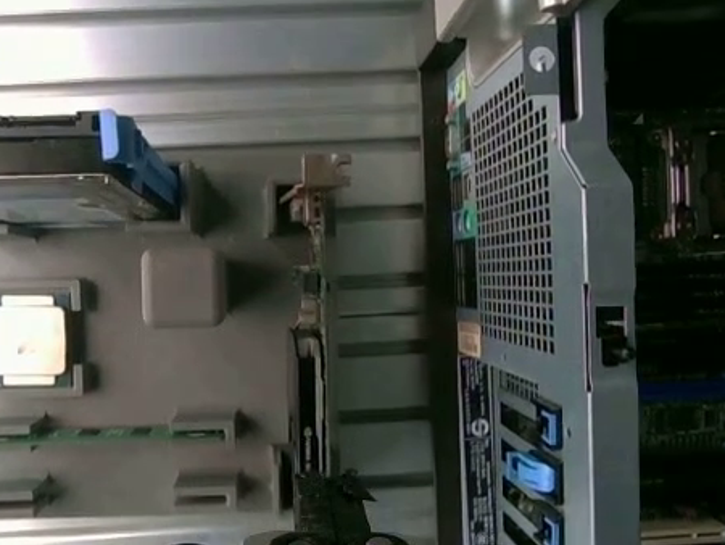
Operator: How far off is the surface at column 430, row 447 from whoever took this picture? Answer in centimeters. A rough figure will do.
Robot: ~38 centimeters.
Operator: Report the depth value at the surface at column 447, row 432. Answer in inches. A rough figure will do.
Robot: ~14 inches.
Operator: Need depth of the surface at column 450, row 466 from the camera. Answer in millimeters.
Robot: ~364 millimeters.
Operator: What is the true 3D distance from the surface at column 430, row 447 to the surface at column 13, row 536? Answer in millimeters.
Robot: ~252 millimeters.
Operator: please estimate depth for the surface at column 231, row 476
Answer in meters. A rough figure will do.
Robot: ~0.35 meters.
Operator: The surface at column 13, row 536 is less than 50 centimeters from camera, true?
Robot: Yes.
